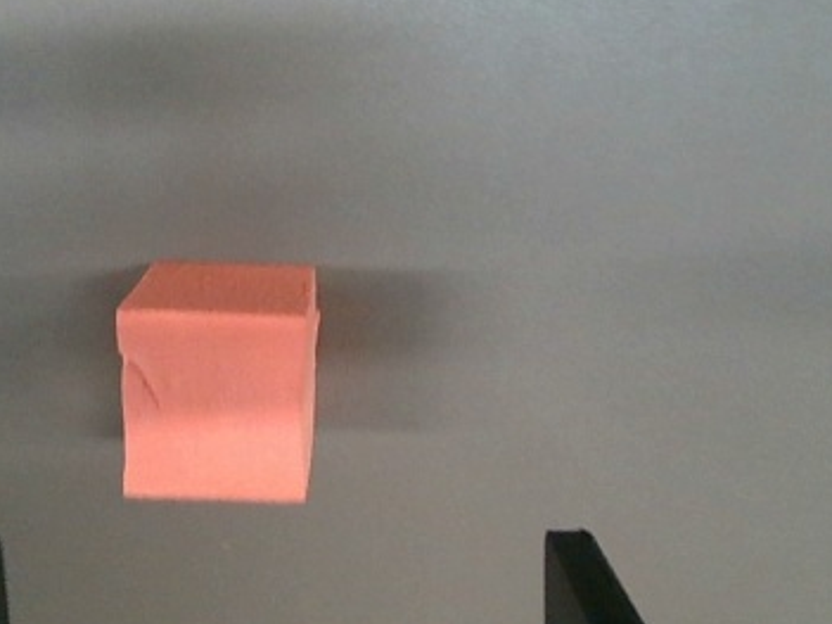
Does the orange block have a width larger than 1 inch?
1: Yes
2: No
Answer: 1
